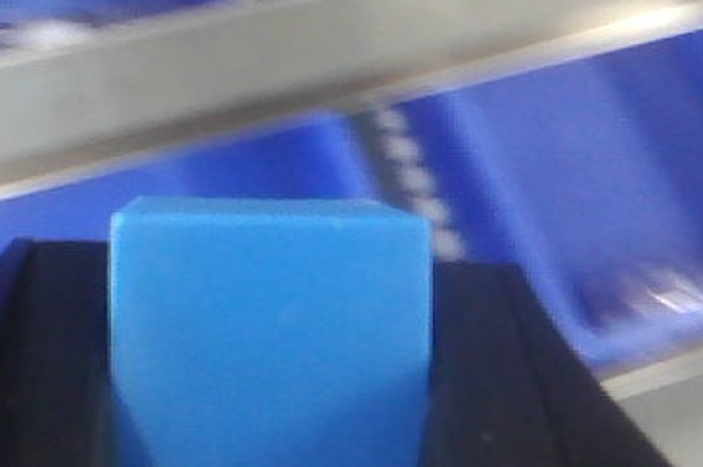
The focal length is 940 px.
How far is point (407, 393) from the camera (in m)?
0.098
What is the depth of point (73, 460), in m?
0.083
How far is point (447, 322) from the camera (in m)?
0.101
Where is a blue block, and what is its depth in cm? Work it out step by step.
Location: (269, 322)
Endpoints: (112, 369), (426, 369)
Size in the image = 426 - 112 = 314 px
True size: about 3.2 cm
Distance from the camera = focal length * true size / size in the image = 940 * 3.2 / 314 = 9.6 cm
